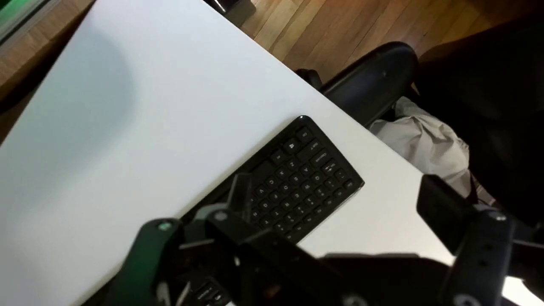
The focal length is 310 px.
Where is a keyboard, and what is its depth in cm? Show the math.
Location: (304, 177)
Edge pixels: (242, 165), (304, 236)
Size in pixels = sqrt((304 - 242)^2 + (236 - 165)^2) = 94 px
Physical size ≈ 13.6 cm
Depth = focal length * physical size / size in pixels = 310 * 13.6 / 94 = 44.9 cm
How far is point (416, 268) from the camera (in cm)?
9.1
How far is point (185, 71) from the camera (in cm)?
41.2
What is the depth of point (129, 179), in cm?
42.5
